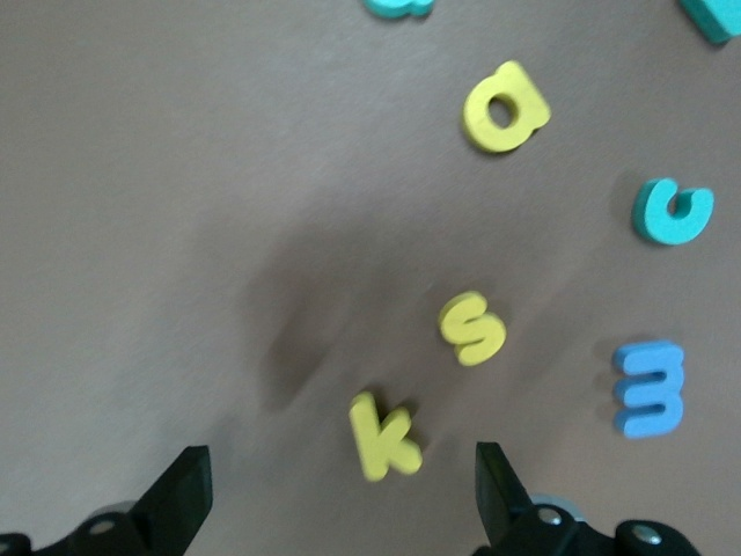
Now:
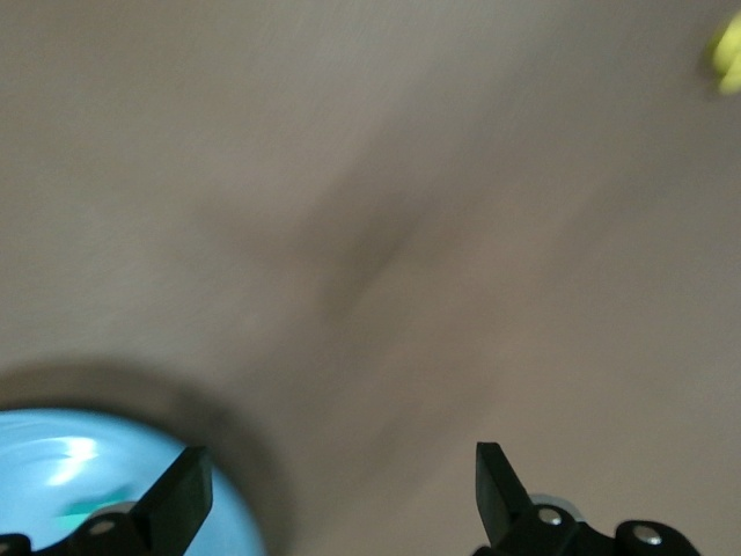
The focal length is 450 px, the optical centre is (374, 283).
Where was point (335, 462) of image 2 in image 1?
out of view
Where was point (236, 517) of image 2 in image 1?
out of view
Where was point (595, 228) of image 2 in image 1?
[363, 508]
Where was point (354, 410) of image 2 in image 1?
out of view
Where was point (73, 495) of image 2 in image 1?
out of view
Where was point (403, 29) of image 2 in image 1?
[84, 337]
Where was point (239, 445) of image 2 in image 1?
out of view
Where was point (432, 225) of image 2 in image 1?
hidden
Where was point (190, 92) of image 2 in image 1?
out of view
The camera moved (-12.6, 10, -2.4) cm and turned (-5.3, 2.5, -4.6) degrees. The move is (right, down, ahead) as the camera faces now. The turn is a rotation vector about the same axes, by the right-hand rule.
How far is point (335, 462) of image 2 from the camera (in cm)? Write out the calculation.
In image 1: out of view, so can't triangulate
Depth by eye ≈ 24.5 cm
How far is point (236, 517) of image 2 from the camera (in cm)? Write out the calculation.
In image 1: out of view, so can't triangulate
Depth by eye ≈ 22.7 cm
